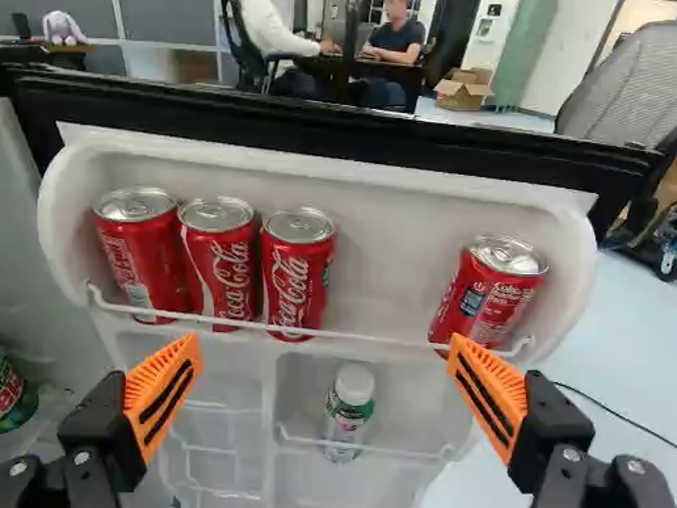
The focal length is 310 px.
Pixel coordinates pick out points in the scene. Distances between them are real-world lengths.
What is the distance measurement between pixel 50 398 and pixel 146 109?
1.374 ft

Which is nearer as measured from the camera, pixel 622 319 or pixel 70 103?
pixel 70 103

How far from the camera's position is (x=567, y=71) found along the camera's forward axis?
233.03 inches

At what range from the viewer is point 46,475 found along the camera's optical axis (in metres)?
0.093

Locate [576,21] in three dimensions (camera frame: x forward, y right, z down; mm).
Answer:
(5674, 4091, -3990)

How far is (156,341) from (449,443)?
13.24 inches

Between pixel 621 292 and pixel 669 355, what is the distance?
0.410 m

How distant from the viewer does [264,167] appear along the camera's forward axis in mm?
235

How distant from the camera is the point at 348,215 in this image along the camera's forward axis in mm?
259

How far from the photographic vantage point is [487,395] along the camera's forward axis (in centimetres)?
13.9

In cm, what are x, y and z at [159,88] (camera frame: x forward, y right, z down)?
(21.8, -12.4, -11.4)

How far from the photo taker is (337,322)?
29.9 cm

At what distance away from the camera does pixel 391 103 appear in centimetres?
261.1

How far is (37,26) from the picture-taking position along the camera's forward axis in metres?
2.235

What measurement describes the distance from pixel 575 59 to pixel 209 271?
7831 millimetres

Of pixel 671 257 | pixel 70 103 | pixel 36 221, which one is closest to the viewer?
pixel 70 103

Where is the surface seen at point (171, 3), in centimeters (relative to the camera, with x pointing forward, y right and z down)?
(284.8, -150.2, -224.4)

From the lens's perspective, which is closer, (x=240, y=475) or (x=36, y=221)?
(x=36, y=221)

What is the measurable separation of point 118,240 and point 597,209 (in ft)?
1.162

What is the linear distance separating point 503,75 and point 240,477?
24.160 ft

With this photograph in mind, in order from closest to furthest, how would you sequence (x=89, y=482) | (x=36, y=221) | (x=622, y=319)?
(x=89, y=482)
(x=36, y=221)
(x=622, y=319)

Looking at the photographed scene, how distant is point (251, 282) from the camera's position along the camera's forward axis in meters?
0.253

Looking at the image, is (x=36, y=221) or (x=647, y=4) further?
(x=647, y=4)
